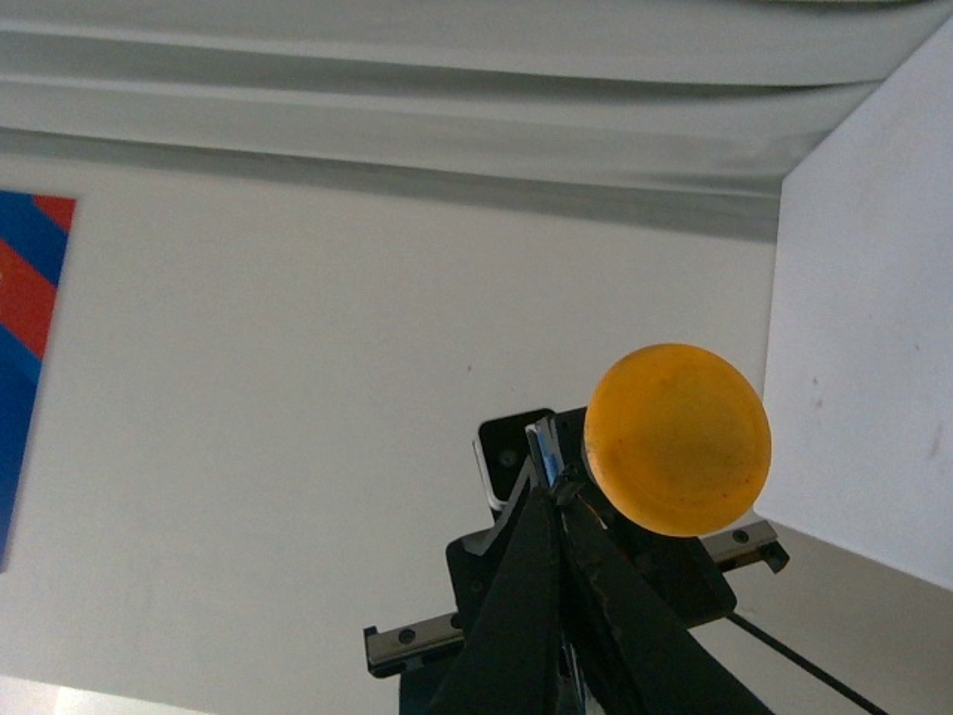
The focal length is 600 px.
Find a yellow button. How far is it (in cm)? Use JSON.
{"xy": [676, 420], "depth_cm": 10.7}
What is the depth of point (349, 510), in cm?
85.1
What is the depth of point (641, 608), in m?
0.070
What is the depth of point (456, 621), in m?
0.211
